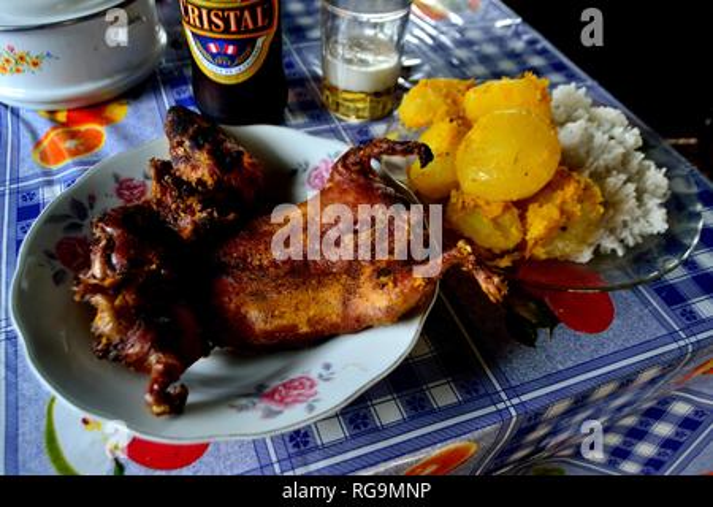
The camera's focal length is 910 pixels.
**Question:** How far from the camera would you say the boiled potato at (x=507, y=156) is, in cm?
**Answer:** Approximately 55.8 cm.

**Question:** The point at (x=184, y=308) or the white rice: which one is nearer the camera?
**Answer:** The point at (x=184, y=308).

**Question:** Give the depth of the roasted guinea pig at (x=236, y=266) relative to the camera. (in cm)
**Answer:** Approximately 52.6 cm.

